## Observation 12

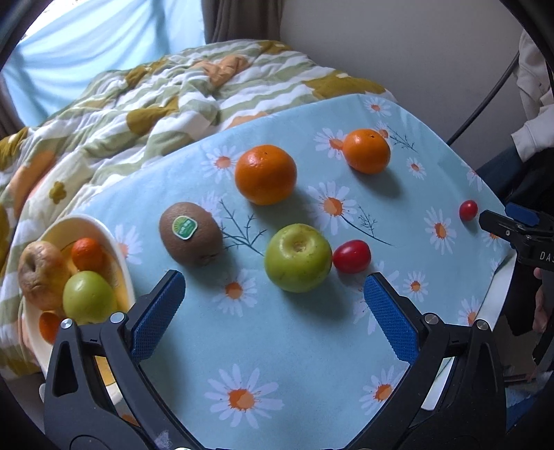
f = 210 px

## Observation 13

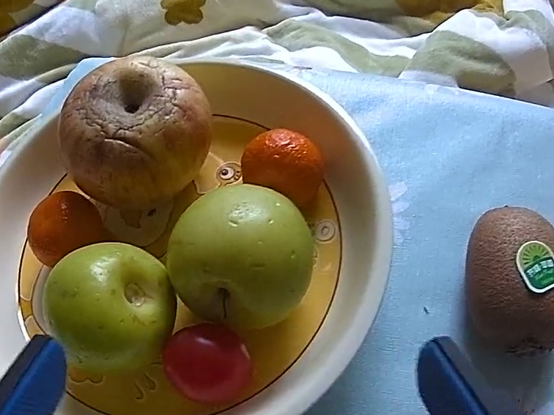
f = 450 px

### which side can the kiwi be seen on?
right

